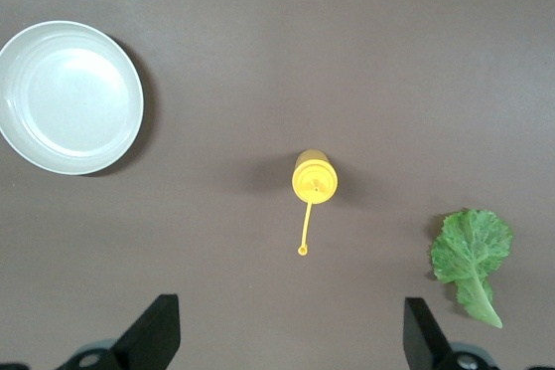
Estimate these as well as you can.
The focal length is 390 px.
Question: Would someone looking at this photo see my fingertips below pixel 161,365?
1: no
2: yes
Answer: 1

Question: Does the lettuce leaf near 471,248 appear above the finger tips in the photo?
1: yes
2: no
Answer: 1

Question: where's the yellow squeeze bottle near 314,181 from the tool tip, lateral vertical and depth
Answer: right 0.7 cm, up 1.7 cm, forward 23.4 cm

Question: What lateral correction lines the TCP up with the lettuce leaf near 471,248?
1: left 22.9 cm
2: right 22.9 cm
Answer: 2

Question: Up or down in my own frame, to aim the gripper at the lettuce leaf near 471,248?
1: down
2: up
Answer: 1

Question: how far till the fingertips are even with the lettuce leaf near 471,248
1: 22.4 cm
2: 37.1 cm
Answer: 2

